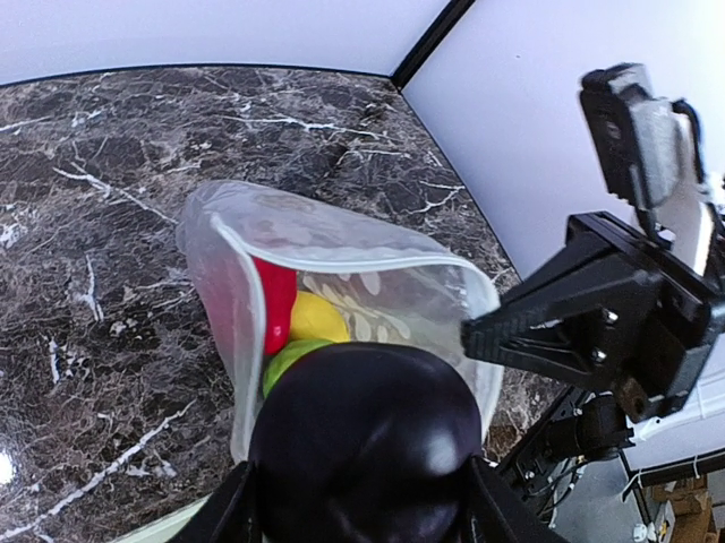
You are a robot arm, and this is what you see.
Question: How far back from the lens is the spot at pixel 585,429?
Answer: 42.9 cm

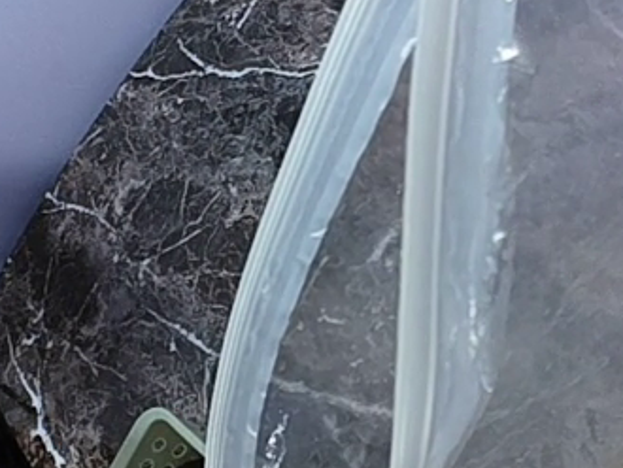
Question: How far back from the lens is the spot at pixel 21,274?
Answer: 63.7 cm

